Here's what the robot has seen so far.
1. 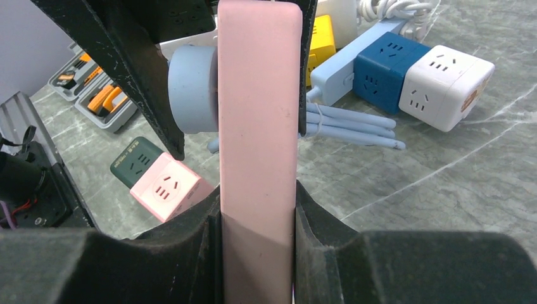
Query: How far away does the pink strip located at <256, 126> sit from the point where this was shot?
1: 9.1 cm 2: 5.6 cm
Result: 1
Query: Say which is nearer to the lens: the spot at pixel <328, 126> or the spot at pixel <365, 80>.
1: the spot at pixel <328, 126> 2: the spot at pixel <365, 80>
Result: 1
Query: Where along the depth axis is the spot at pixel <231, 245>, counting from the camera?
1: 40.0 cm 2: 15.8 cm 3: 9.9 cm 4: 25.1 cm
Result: 3
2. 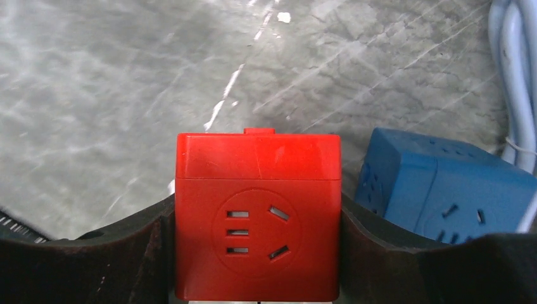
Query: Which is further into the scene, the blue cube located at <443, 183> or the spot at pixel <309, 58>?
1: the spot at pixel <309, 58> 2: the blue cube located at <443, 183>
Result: 1
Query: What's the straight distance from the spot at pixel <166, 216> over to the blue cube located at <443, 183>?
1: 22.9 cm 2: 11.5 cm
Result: 2
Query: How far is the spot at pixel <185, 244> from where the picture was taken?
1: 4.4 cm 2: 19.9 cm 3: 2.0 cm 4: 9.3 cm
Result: 4
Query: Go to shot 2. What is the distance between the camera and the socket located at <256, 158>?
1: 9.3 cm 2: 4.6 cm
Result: 1
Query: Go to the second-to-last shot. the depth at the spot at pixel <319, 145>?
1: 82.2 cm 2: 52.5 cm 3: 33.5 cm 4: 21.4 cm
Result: 3
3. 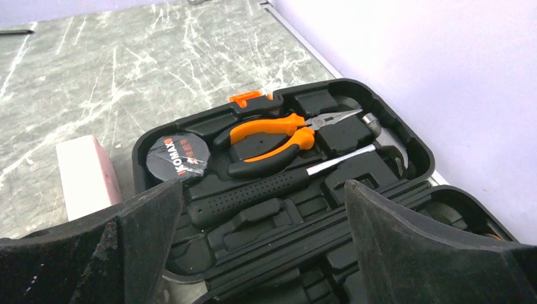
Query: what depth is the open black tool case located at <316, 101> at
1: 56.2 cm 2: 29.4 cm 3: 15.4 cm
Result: 2
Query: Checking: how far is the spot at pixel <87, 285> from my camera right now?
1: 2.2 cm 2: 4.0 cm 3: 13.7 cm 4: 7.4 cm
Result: 4
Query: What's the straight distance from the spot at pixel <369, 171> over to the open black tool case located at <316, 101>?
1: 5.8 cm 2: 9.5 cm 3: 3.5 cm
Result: 2
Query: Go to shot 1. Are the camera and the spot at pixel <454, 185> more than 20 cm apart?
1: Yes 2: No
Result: 1
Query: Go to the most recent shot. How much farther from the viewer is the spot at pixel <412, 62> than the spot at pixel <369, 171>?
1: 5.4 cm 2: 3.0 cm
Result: 1
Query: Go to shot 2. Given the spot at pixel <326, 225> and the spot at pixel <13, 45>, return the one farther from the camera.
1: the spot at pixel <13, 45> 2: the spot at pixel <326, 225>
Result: 1
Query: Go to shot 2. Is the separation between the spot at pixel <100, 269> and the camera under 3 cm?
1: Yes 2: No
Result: 2
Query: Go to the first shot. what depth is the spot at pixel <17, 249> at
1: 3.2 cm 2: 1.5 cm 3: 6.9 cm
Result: 1
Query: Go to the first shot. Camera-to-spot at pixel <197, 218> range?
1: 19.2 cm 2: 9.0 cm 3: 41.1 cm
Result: 2
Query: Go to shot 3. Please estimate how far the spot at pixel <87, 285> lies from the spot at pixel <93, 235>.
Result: 1.3 cm
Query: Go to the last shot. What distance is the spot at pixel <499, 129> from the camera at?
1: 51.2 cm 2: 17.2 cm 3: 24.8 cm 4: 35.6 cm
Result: 3
